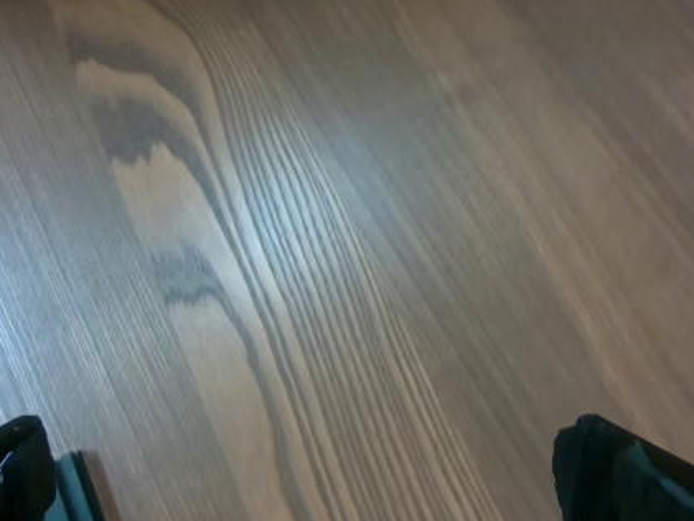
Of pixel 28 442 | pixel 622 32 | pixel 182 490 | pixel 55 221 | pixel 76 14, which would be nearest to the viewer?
pixel 28 442

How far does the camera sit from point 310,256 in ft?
1.326

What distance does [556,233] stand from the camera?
43.7cm

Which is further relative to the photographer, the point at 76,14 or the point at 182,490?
the point at 76,14

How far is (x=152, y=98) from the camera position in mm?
426

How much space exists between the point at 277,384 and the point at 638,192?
0.336 meters

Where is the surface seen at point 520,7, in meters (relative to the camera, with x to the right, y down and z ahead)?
(0.159, -0.234, 0.501)

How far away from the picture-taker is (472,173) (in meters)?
0.443

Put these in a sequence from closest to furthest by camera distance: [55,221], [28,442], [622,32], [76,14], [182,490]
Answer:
[28,442], [182,490], [55,221], [76,14], [622,32]

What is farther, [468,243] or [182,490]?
[468,243]

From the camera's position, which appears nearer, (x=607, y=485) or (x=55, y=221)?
(x=607, y=485)

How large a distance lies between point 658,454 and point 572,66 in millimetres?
482

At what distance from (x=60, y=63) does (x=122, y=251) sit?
17.7 centimetres

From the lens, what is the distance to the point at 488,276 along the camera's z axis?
0.418 meters

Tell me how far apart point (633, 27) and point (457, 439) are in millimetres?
414

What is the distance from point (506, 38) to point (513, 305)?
9.70 inches

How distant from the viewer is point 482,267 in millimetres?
419

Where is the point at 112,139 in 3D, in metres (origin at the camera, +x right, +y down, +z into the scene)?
(-0.186, -0.096, 0.411)

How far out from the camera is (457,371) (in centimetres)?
39.3

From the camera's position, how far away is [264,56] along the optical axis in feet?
1.480

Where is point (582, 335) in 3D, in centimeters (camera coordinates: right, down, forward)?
(17.7, 5.6, 41.4)

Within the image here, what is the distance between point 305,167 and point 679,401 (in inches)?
13.04

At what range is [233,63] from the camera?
445 millimetres
